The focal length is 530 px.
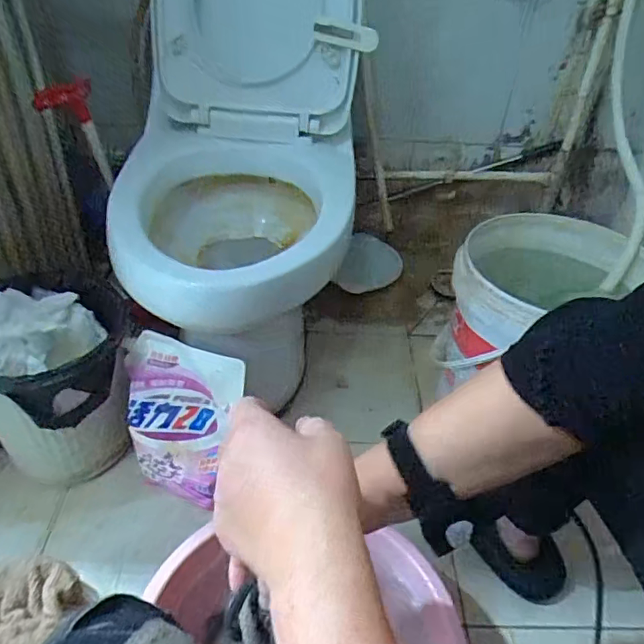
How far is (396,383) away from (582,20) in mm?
848

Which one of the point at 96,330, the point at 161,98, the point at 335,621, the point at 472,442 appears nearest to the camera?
the point at 335,621

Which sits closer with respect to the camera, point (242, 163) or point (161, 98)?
point (161, 98)

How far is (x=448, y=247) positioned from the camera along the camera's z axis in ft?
4.564

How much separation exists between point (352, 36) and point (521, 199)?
2.077ft

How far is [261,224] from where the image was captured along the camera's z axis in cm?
102.5

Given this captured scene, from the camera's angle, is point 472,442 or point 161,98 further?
point 161,98

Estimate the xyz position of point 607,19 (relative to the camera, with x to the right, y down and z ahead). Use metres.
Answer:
(0.521, -0.551, 0.959)

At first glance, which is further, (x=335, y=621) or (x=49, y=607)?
(x=49, y=607)

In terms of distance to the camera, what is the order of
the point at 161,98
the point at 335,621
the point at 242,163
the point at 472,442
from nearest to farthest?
the point at 335,621, the point at 472,442, the point at 161,98, the point at 242,163

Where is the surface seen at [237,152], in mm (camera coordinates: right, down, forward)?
(-161, -324, 1002)

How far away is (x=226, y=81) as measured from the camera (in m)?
0.902

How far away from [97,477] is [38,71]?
2.336 feet

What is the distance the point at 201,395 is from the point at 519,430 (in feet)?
1.688

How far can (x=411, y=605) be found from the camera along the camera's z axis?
0.627 m

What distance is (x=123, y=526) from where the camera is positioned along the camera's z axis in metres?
0.786

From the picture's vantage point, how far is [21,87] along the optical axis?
89.5 cm

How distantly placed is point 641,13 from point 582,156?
0.998 ft

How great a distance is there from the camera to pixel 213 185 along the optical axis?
3.137ft

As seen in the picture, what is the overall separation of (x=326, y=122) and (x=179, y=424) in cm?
58.8

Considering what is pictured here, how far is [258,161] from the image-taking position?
3.367 feet

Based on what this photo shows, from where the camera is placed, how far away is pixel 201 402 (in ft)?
2.549

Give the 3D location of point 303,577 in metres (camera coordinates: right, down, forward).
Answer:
(-0.008, 0.109, 0.224)
